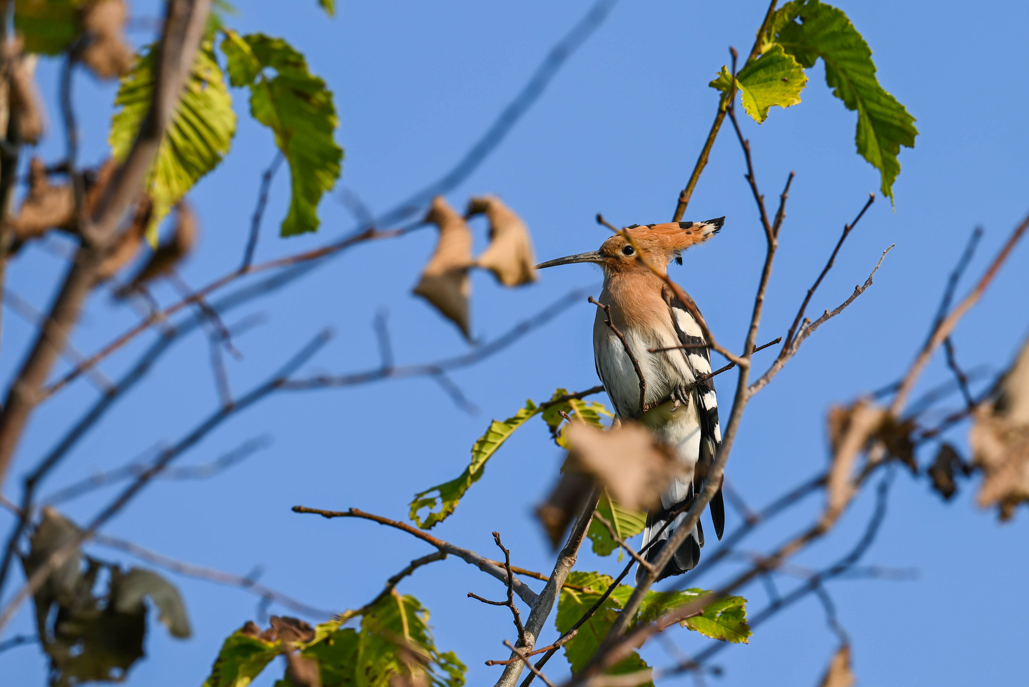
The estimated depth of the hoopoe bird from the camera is 121.6 centimeters.
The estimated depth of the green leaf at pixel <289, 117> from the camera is 81.7 centimeters.
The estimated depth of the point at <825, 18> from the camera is 89.7 centimeters.
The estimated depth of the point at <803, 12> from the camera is 90.4 centimeters.
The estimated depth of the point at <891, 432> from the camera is 60.5 centimeters.
